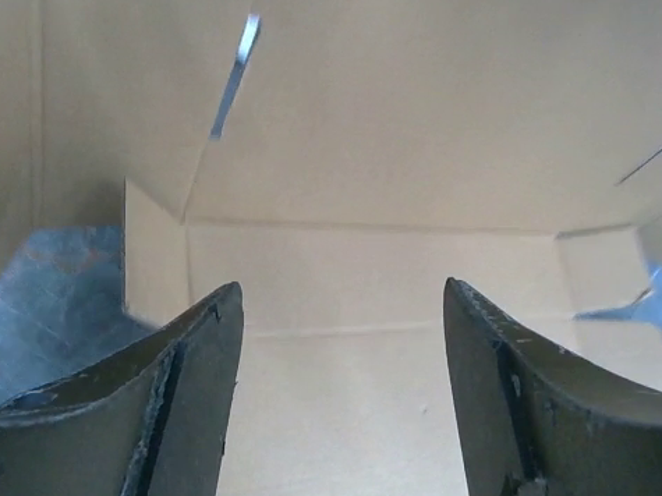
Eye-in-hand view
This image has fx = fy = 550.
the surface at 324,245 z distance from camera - 29.9 centimetres.
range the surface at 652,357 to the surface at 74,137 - 39.2 centimetres.
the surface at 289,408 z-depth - 26.2 centimetres.
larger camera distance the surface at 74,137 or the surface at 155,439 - The surface at 74,137.
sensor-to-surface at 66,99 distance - 19.0 centimetres.
